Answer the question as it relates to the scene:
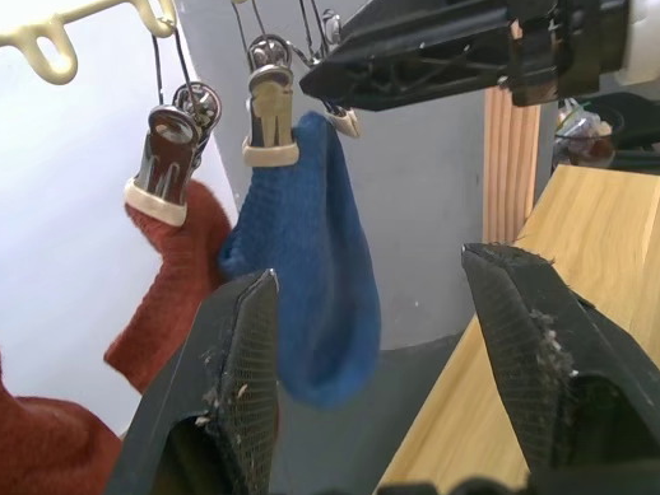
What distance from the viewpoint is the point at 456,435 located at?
0.30 m

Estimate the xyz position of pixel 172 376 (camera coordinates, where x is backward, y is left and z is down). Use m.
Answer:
(-0.071, 0.022, 0.018)

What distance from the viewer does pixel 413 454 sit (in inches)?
11.51

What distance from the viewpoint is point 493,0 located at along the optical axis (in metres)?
0.15

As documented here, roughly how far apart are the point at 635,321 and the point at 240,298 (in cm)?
36.9

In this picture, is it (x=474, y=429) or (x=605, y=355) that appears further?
(x=474, y=429)

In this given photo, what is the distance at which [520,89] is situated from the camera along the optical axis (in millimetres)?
160

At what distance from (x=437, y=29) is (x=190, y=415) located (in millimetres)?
137

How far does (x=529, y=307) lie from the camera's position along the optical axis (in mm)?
74

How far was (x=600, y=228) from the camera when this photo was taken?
0.45 metres

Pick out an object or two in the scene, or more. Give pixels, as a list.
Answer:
- blue sock (320, 274)

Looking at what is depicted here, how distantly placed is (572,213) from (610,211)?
34mm

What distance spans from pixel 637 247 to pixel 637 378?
42.6cm

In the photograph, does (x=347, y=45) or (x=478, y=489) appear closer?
(x=478, y=489)

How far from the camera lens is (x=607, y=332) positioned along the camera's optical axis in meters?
0.07

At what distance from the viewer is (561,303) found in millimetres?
74

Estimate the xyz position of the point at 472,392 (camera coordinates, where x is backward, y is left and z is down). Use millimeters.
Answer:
(-326, -94, 95)

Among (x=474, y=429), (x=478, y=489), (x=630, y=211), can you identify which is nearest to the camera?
(x=478, y=489)
